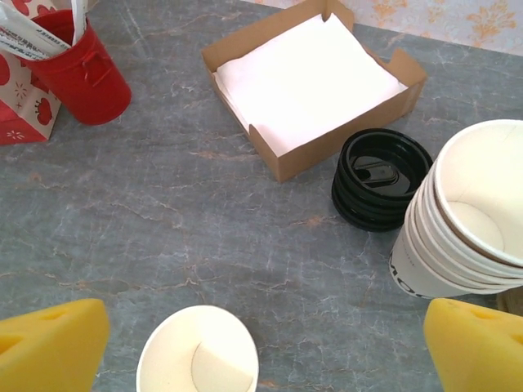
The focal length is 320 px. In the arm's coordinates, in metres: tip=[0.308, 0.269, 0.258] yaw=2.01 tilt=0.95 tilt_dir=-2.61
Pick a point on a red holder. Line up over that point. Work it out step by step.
Red holder: pixel (82, 73)
Spot straight below the gripper: (295, 348)
Offset right in the picture ≈ -0.245 m
Offset up in the picture ≈ 0.300 m
Picture right, in the arm's axes = (cos(yaw), sin(yaw)) = (cos(2.01), sin(2.01)) = (-0.425, 0.905)
Picture up, in the arm's axes = (-sin(yaw), cos(yaw)) = (-0.905, -0.425)
Move = offset right · picture right + offset up · picture up = -0.245 · (-0.425, 0.905) + 0.300 · (-0.905, -0.425) = (-0.167, -0.349) m
Target = tip + move = (0.308, 0.269) + (-0.167, -0.349) = (0.141, -0.080) m
Length of the move = √((-0.167)² + (-0.349)²) = 0.387 m
Lined up before the move (within 0.02 m)? 0.387 ≥ 0.02, so no
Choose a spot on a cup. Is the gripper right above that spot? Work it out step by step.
Cup: pixel (197, 355)
Spot straight below the gripper: (295, 348)
Offset right in the picture ≈ -0.084 m
Offset up in the picture ≈ -0.007 m
Picture right, in the arm's axes = (cos(yaw), sin(yaw)) = (cos(2.01), sin(2.01)) = (-0.425, 0.905)
Picture up, in the arm's axes = (-sin(yaw), cos(yaw)) = (-0.905, -0.425)
Move = offset right · picture right + offset up · picture up = -0.084 · (-0.425, 0.905) + (-0.007) · (-0.905, -0.425) = (0.042, -0.073) m
Target = tip + move = (0.308, 0.269) + (0.042, -0.073) = (0.350, 0.196) m
Length of the move = √(0.042² + (-0.073)²) = 0.084 m
Lined up (within 0.02 m)? 0.084 ≥ 0.02, so no
